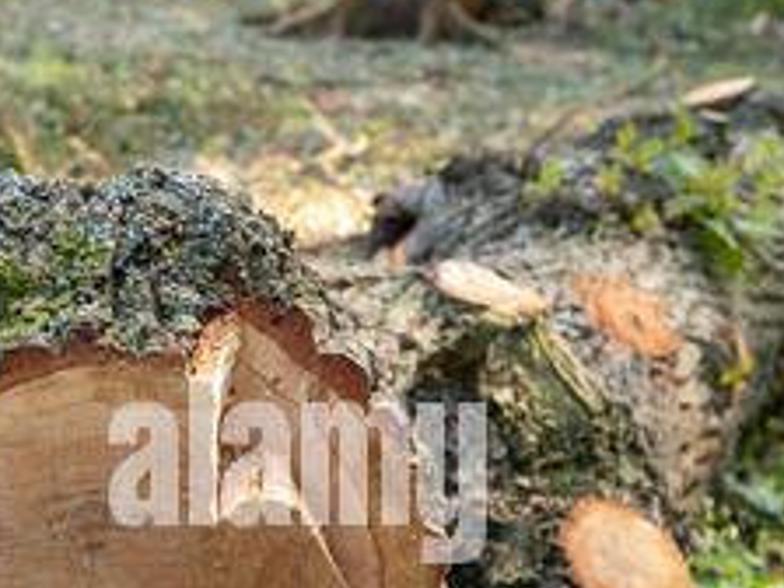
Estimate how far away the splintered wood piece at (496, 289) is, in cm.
360.4
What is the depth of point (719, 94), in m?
5.541
